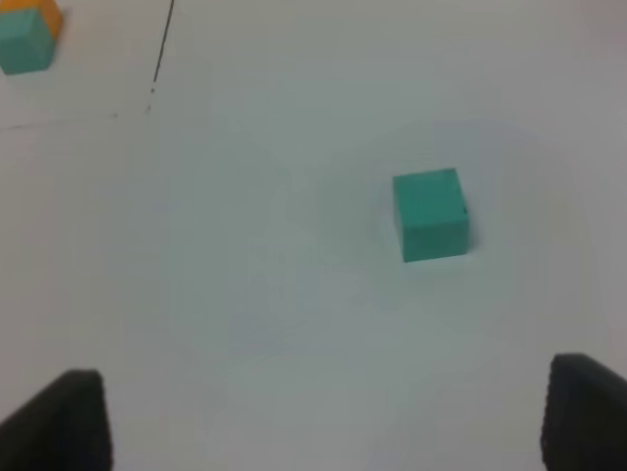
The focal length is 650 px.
In image terms, is the teal cube at (429, 213) left of the end effector?
=> no
How far forward until the jaws are level with the teal cube at (429, 213)?
=> approx. 267 mm
